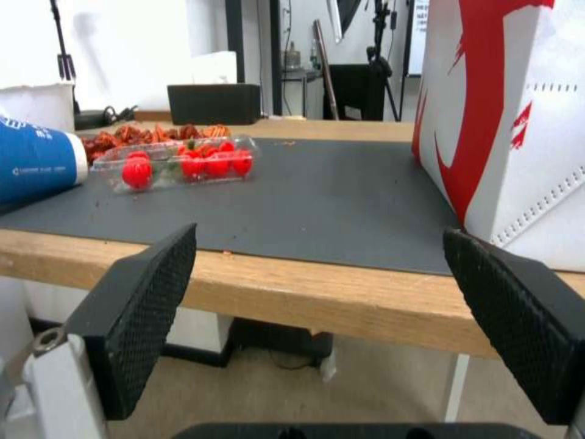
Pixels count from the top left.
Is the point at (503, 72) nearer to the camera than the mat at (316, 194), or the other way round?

The point at (503, 72)

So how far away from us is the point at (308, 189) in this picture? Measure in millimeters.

360 millimeters

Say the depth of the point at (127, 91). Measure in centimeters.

91.7 centimeters

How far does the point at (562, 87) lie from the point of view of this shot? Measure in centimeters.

18.0 centimeters

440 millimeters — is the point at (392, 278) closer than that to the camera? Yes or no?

Yes

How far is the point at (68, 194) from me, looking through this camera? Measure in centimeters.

36.8 centimeters

